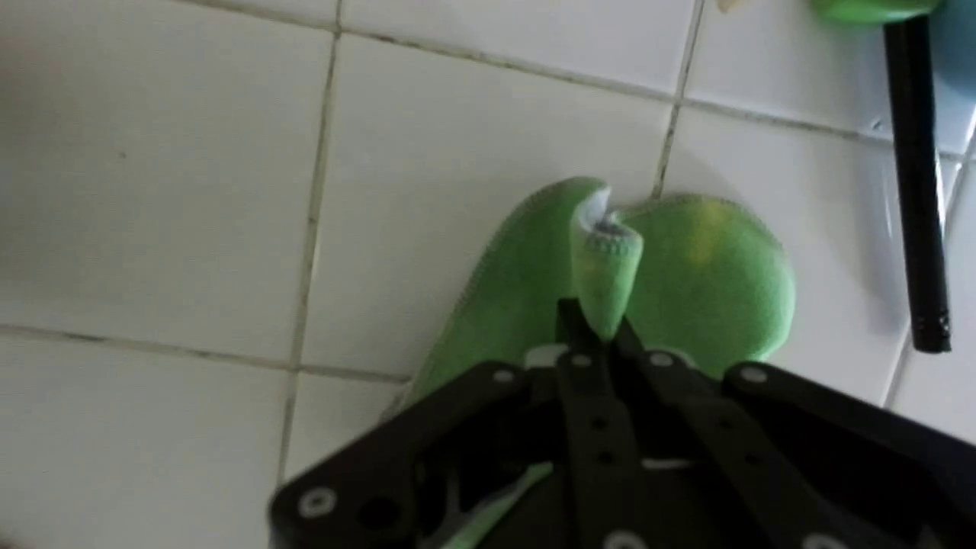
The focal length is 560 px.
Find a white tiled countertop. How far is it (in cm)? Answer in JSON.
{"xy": [191, 198], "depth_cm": 17.7}
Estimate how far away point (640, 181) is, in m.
0.191
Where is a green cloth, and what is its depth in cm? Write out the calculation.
Position in the image: (706, 289)
Endpoints: (463, 293), (789, 265)
Apparent span = √((789 − 463)² + (293 − 265)²) = 327 px
Real span ≈ 11.2 cm
Depth = focal length × real span ÷ apparent span = 560 × 11.2 ÷ 327 = 19.2 cm
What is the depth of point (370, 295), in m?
0.189
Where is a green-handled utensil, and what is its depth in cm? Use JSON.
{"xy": [914, 184], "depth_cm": 18.6}
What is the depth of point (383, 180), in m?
0.182
